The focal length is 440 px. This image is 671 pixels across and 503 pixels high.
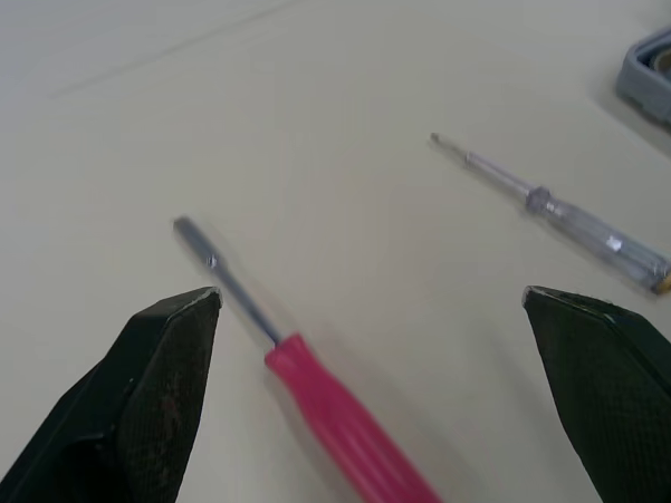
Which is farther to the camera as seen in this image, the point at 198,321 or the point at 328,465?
the point at 328,465

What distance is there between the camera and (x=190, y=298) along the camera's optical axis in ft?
0.29

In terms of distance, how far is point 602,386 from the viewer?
0.07 m

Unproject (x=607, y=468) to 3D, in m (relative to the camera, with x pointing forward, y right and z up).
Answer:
(0.071, 0.045, -0.036)

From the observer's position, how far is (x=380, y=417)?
171mm

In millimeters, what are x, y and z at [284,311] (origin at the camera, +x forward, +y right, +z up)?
(196, -23, -27)

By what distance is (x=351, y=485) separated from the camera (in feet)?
0.51

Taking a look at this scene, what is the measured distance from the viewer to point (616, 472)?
6.9cm

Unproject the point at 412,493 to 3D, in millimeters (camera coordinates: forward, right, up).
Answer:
(142, 25, -80)

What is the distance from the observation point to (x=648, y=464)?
62 mm

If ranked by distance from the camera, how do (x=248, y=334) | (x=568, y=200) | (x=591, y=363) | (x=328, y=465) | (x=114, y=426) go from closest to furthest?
(x=114, y=426)
(x=591, y=363)
(x=328, y=465)
(x=248, y=334)
(x=568, y=200)

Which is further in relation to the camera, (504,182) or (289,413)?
(504,182)

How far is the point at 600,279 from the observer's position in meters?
0.20

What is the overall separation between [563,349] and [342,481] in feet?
0.35

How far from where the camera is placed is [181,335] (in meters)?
0.08

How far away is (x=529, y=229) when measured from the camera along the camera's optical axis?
0.690 feet

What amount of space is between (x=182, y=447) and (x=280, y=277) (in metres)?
0.13

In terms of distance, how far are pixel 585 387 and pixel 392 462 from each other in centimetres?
8.8

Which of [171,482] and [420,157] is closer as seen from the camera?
[171,482]

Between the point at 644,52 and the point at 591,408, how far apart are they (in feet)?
0.85

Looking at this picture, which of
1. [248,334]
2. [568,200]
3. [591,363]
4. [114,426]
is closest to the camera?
[114,426]

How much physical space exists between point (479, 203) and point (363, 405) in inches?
4.66

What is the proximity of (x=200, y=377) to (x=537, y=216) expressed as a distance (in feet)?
0.60
